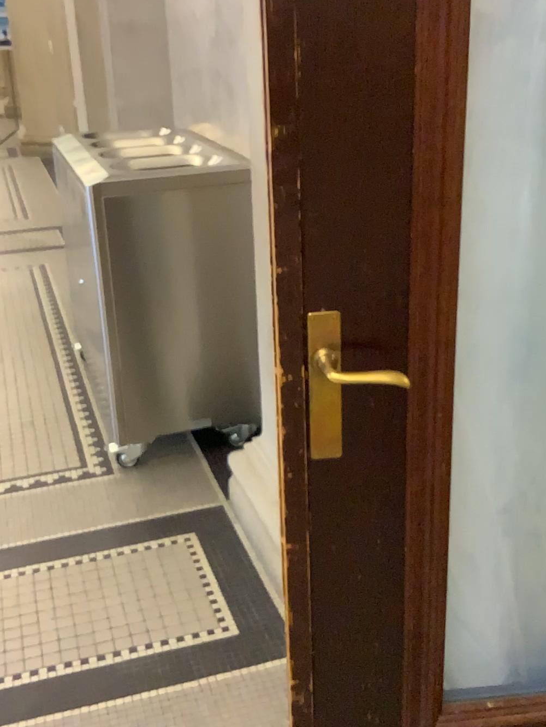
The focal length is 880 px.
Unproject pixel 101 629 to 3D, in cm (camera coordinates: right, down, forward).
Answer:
(-44, 69, 229)

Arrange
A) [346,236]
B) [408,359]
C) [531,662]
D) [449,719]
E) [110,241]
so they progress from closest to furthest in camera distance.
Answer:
[346,236]
[408,359]
[449,719]
[531,662]
[110,241]

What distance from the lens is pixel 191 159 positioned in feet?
9.56

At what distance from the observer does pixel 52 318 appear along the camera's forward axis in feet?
14.7

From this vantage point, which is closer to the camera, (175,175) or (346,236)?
(346,236)

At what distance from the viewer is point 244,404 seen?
2919 millimetres

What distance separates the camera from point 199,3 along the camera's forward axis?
10.6 feet

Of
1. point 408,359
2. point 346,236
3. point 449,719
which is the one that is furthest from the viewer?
point 449,719

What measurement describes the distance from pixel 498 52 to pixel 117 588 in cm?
170

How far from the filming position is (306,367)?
4.19 feet

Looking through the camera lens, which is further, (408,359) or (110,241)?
(110,241)

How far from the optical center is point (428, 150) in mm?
1179

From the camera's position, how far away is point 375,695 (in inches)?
60.8

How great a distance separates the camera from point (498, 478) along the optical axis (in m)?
1.72

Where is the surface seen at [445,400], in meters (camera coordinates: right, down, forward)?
(0.26, 0.06, 1.34)

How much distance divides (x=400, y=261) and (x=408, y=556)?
0.48m

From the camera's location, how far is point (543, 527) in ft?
5.64

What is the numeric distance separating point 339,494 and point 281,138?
56cm

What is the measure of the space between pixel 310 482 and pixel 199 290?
1.63 m

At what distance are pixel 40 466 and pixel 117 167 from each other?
1.08 metres

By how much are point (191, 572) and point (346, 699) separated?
103cm

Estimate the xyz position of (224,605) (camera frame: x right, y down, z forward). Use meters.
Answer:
(-0.13, 0.64, 2.37)

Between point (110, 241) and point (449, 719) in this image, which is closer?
point (449, 719)
